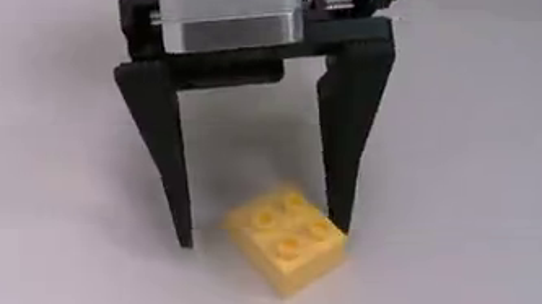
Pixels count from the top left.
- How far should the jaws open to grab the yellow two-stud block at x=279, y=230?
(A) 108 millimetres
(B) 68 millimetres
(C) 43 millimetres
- C
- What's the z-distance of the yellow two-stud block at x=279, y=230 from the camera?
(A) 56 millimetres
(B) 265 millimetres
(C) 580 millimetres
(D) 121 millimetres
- B
